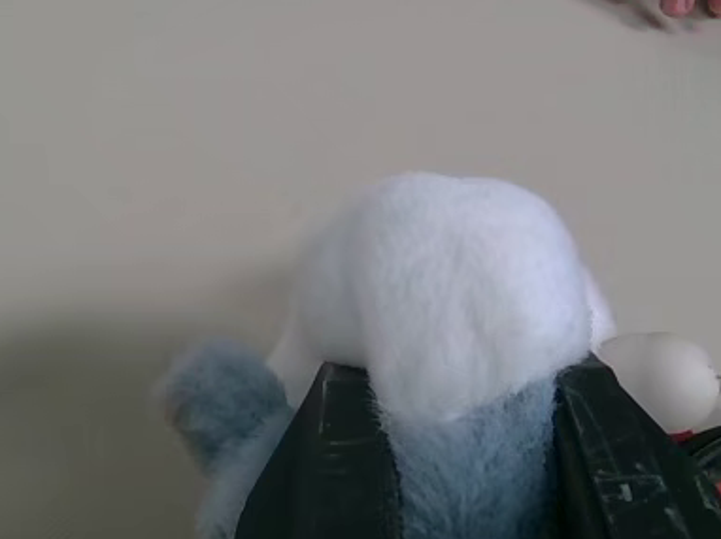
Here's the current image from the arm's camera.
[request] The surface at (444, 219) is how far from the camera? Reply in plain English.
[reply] The distance between the lens and the surface at (444, 219) is 80 millimeters.
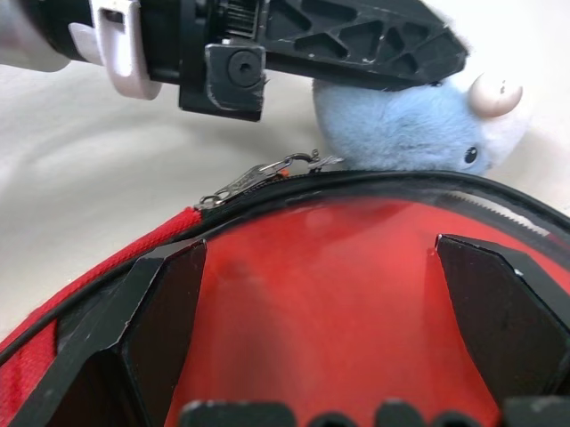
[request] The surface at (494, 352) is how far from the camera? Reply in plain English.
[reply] The distance between the lens and the surface at (494, 352) is 76 millimeters.
